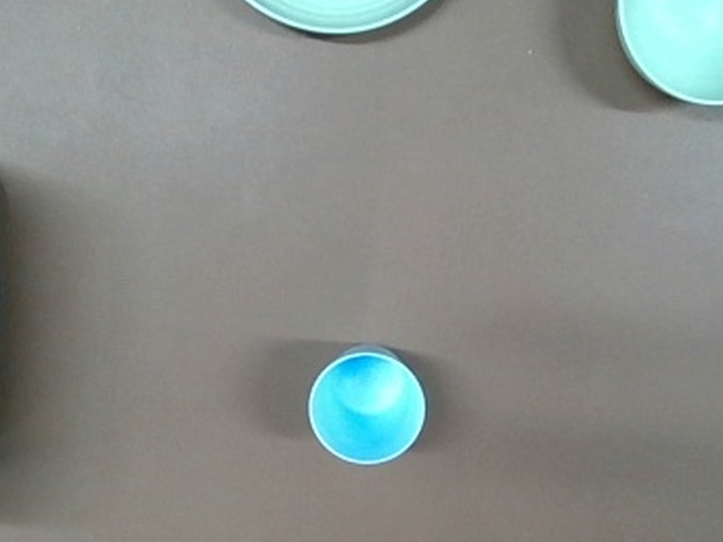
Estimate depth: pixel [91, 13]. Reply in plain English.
The distance between the lens and pixel [91, 13] is 58.3 centimetres.
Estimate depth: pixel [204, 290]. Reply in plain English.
The distance between the lens and pixel [204, 290] is 60.4 centimetres.
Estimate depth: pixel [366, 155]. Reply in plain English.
The distance between the lens and pixel [366, 155] is 59.3 centimetres.
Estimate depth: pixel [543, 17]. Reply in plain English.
The distance between the lens and pixel [543, 17] is 58.2 centimetres.
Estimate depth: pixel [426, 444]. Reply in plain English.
The distance between the lens and pixel [426, 444] is 61.6 centimetres.
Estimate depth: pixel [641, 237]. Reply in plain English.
The distance between the lens and pixel [641, 237] is 59.8 centimetres.
